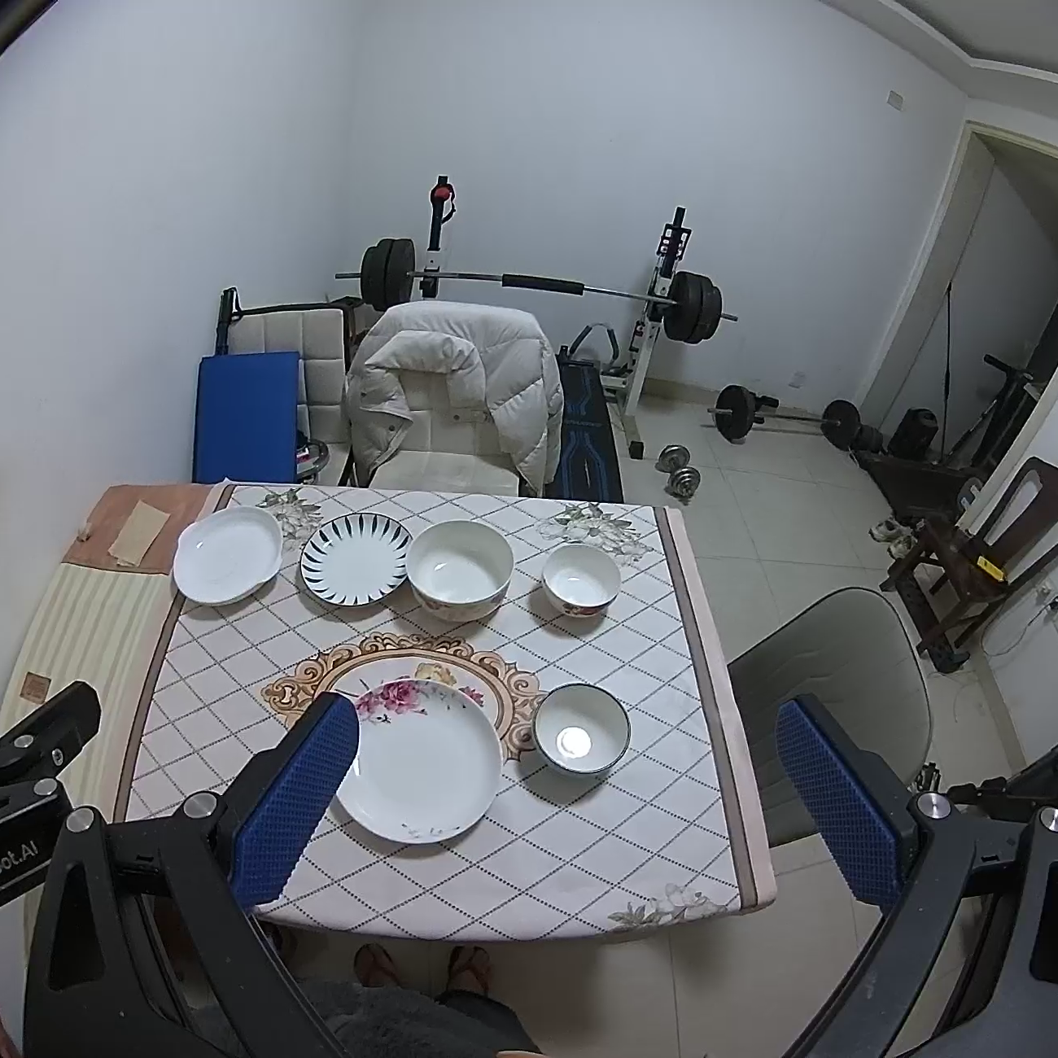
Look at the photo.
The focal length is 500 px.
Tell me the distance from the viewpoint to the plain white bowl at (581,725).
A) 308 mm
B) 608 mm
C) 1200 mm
B
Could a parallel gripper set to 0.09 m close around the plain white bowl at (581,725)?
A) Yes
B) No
B
